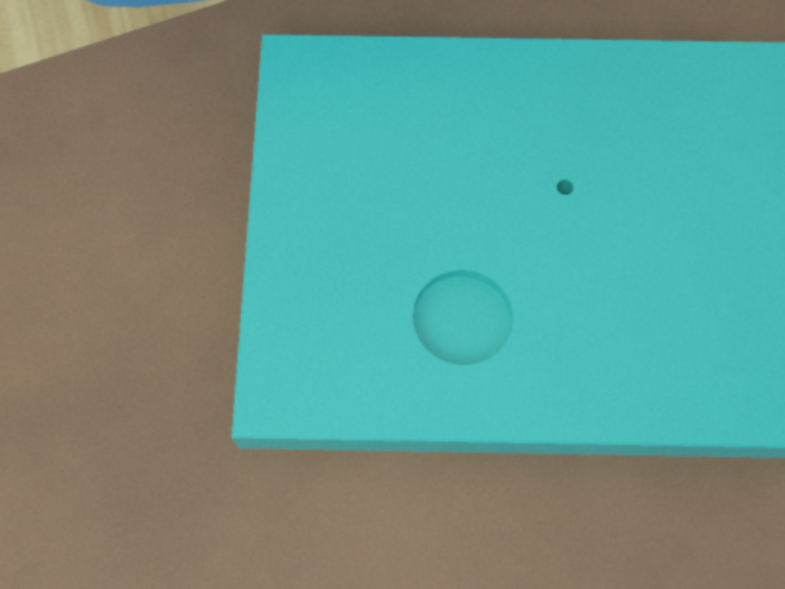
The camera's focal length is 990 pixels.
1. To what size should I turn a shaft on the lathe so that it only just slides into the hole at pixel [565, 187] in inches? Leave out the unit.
0.2
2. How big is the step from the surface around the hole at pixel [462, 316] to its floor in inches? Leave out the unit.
0.2
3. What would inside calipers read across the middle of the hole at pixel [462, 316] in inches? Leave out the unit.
1.0
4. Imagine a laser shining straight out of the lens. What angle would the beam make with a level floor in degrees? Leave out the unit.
70
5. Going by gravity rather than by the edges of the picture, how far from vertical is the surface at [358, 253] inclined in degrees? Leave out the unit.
90
